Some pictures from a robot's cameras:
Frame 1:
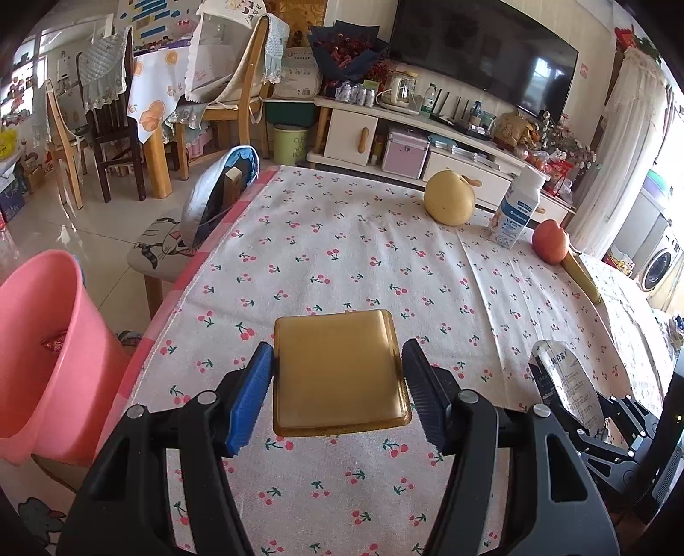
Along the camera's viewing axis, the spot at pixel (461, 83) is 113.3 cm out.
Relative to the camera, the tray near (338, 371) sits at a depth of 11.1 cm.
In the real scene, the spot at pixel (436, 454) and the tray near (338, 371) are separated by 11.8 cm, point to point.
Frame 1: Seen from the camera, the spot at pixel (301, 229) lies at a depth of 30.2 cm.
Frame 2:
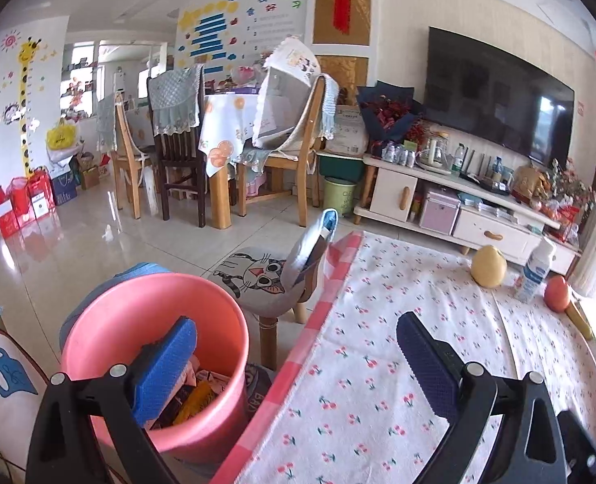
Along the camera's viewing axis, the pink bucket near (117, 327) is 25.4 cm out.
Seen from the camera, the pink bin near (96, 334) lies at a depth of 21.7 cm.
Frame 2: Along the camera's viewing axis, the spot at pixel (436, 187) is 133.7 cm out.
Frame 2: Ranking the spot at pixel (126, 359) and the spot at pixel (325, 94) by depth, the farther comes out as the spot at pixel (325, 94).
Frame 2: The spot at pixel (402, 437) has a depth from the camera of 17.4 cm.
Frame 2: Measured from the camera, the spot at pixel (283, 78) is 119.7 cm away.
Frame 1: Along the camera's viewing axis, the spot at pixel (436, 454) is 14.9 cm out.
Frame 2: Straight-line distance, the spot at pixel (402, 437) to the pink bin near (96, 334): 36.4 cm.
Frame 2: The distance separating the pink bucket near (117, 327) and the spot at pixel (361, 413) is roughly 31.3 cm.
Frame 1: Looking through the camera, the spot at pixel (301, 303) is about 22.9 cm away.
